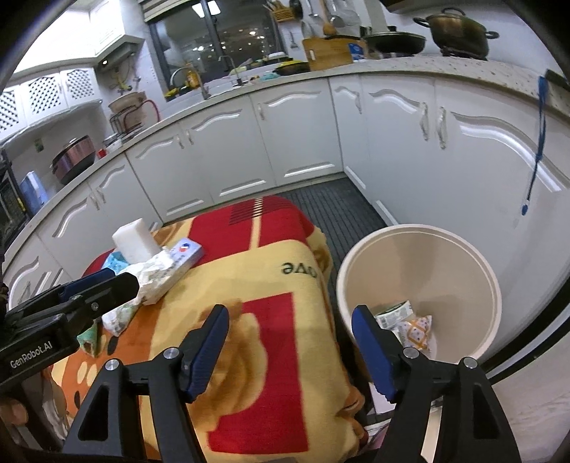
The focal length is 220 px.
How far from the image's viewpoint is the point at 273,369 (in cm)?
17.1

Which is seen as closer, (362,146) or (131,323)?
(131,323)

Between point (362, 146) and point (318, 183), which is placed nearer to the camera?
point (362, 146)

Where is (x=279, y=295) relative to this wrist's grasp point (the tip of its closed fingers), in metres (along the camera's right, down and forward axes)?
(-0.009, 0.008, 0.098)

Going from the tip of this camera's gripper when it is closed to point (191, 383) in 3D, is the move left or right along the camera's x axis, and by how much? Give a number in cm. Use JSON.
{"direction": "left", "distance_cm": 3.3}

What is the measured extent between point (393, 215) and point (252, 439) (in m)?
0.892

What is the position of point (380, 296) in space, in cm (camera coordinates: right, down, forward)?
(20.1, 9.4, 43.6)

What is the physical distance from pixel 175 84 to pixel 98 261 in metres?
1.702

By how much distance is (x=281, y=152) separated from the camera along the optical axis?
49.91 inches

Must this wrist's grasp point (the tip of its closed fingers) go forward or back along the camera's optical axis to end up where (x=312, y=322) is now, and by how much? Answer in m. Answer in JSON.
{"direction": "forward", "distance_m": 0.073}

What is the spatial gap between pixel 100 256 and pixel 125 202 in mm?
880

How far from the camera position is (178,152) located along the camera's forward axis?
3.809 ft

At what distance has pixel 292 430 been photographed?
0.130 metres

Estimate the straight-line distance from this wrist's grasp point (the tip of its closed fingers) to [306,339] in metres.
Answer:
0.074

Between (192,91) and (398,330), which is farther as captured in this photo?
(192,91)

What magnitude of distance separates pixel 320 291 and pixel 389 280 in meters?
0.246

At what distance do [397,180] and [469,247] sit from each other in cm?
50.6

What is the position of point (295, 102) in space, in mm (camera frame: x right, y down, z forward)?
(49, -865, 1051)

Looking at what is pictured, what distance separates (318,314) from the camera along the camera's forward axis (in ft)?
0.700

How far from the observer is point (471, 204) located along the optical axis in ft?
1.141

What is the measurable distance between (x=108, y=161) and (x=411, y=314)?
159.2cm

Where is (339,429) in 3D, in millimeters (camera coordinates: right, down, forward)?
(45, 150, 139)

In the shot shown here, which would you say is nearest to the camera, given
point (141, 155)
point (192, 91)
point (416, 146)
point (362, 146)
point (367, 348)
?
point (367, 348)

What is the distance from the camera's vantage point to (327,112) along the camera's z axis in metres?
1.099

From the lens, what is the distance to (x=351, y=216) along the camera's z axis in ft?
3.642

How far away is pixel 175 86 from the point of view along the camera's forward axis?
1.253m

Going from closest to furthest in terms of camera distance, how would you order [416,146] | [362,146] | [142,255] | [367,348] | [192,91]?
[367,348], [142,255], [416,146], [362,146], [192,91]
